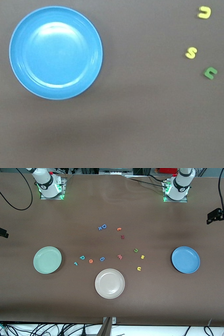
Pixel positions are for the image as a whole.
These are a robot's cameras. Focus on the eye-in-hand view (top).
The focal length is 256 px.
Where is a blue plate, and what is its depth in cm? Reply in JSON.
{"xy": [55, 53], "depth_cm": 55.9}
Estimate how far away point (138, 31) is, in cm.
55.8
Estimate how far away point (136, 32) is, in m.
0.559
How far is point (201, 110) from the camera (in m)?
0.601
